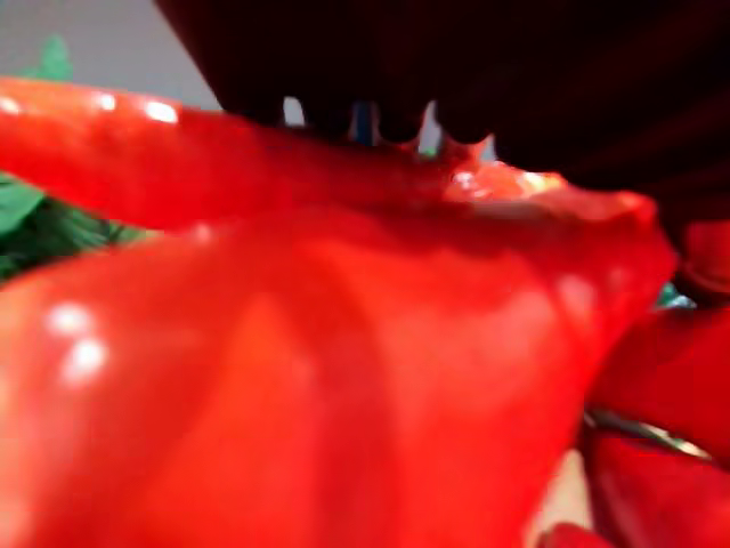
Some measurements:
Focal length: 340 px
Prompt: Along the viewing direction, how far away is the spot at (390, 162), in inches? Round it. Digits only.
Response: 4

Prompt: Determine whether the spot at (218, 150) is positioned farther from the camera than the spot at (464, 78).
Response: yep

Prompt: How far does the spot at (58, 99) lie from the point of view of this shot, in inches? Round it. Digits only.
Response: 3

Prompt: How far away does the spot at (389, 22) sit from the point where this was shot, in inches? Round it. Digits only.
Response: 2

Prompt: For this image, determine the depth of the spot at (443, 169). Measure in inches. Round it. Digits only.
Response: 4

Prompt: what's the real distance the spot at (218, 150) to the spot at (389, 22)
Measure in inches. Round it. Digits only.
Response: 2

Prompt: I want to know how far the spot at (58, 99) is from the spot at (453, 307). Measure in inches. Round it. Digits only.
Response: 4

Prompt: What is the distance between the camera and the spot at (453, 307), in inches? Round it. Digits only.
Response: 3

